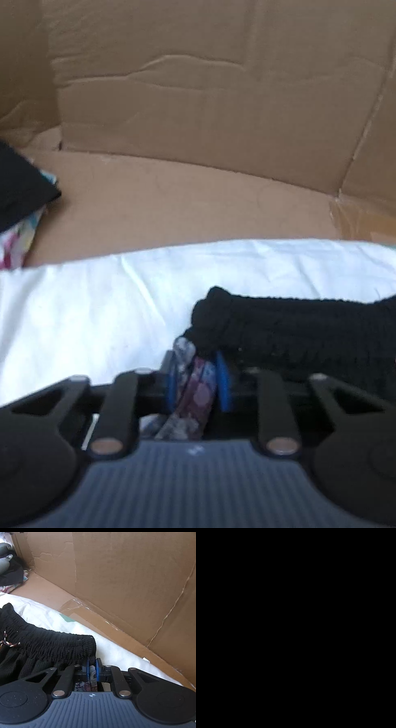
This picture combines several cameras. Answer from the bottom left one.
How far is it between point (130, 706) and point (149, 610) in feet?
0.466

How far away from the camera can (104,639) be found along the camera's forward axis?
0.201m

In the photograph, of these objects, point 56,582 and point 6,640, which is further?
point 56,582

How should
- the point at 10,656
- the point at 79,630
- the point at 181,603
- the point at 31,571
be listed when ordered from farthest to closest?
1. the point at 31,571
2. the point at 79,630
3. the point at 10,656
4. the point at 181,603

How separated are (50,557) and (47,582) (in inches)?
4.31

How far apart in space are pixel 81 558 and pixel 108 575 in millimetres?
72

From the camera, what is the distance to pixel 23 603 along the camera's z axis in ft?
0.823

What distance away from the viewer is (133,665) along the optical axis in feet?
0.564

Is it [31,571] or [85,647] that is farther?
[31,571]

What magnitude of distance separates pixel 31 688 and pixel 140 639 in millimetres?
197

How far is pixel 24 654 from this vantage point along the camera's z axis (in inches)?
5.20

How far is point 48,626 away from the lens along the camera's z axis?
21.0 cm

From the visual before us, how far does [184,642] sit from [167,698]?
0.124 metres

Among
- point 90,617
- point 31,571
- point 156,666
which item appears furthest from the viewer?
point 31,571

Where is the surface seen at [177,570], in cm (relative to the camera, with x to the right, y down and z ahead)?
(8.8, -6.6, 8.6)

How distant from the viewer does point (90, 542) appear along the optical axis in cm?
14.6

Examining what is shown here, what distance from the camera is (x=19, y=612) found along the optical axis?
0.226 metres

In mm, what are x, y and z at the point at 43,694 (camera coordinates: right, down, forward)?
(-30, 35, 48)

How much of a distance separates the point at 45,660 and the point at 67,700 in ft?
0.333

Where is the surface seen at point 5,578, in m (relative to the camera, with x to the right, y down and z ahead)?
(-0.386, -0.223, 0.307)

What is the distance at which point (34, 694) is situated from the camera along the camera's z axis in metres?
0.046

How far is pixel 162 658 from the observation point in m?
0.184

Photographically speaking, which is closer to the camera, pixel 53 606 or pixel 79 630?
pixel 79 630
